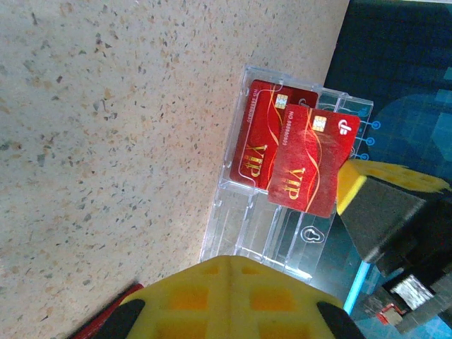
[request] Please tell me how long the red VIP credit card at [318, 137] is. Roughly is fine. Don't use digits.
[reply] Eight centimetres
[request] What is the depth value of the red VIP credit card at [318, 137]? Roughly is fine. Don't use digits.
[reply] Twenty-one centimetres
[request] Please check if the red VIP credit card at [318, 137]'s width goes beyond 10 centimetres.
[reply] No
